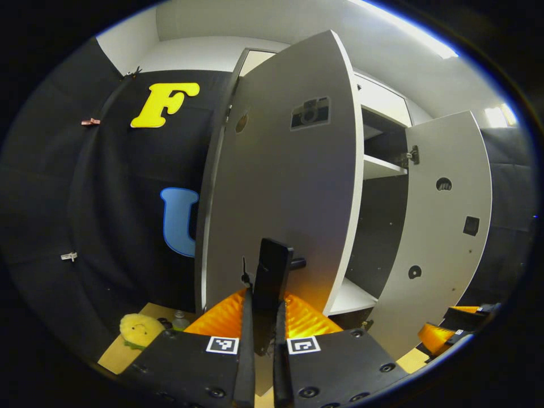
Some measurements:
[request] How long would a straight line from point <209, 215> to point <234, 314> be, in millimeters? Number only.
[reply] 248
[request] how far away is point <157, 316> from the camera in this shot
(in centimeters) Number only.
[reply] 56.1
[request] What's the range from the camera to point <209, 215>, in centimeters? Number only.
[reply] 31.5
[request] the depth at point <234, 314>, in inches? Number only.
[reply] 3.6
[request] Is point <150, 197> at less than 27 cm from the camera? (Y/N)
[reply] N
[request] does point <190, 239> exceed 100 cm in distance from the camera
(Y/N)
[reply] N
